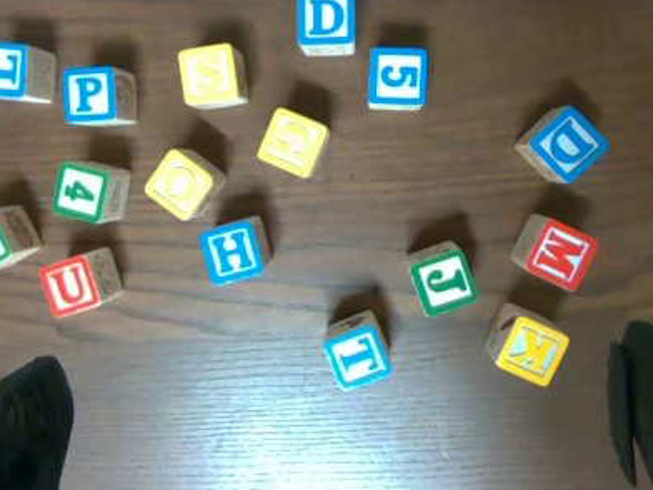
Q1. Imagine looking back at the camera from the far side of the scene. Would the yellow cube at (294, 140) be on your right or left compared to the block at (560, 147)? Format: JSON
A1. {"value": "right"}

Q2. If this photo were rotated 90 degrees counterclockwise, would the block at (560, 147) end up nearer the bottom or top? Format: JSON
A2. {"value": "top"}

